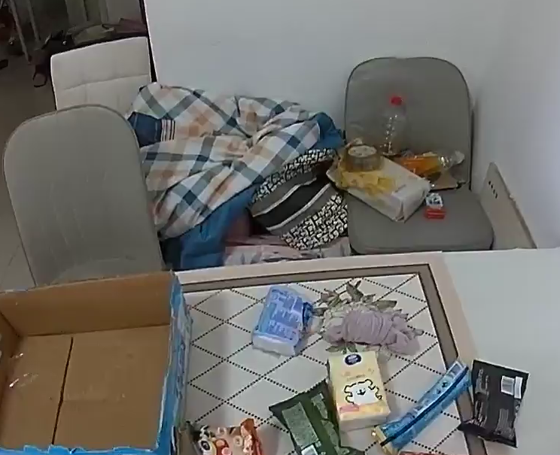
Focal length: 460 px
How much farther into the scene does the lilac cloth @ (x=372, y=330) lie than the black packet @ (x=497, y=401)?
The lilac cloth @ (x=372, y=330) is farther from the camera than the black packet @ (x=497, y=401) by 9.6 cm.
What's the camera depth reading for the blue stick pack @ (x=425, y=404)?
From the lens, the blue stick pack @ (x=425, y=404) is about 52.3 cm away.
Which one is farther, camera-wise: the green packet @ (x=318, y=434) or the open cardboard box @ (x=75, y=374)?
Depth comparison of the green packet @ (x=318, y=434) and the open cardboard box @ (x=75, y=374): the farther is the open cardboard box.
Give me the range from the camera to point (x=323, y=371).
In this image, the depth of point (x=323, y=371) is roughly 59.3 cm.
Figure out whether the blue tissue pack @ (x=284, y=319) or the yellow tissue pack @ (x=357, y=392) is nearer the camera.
Between the yellow tissue pack @ (x=357, y=392) and the blue tissue pack @ (x=284, y=319), the one that comes first in depth is the yellow tissue pack.
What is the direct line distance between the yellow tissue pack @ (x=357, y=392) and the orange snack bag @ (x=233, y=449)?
The straight-line distance between the yellow tissue pack @ (x=357, y=392) and the orange snack bag @ (x=233, y=449) is 16.3 cm.
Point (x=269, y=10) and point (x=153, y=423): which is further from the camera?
Of point (x=269, y=10) and point (x=153, y=423), the one with the larger depth is point (x=269, y=10).
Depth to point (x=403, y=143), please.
Relative to the camera, point (x=403, y=143) sits at a depth of 130.7 cm.
